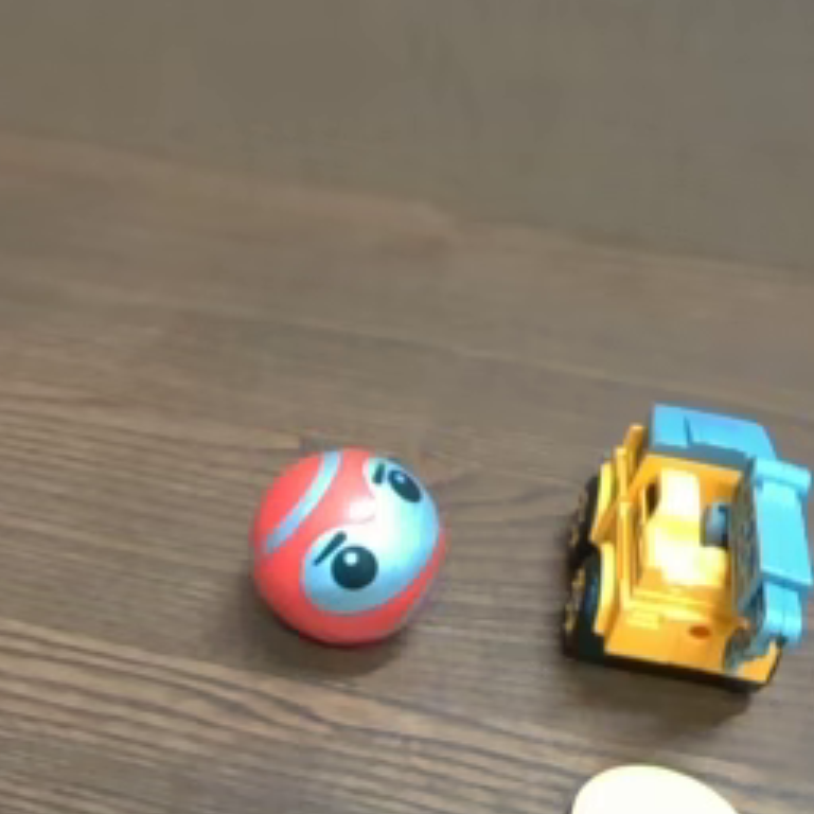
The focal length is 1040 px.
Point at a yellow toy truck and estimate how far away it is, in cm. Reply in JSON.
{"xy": [688, 599], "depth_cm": 29.1}
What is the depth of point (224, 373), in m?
0.440
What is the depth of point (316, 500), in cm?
29.5
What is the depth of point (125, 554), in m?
0.346
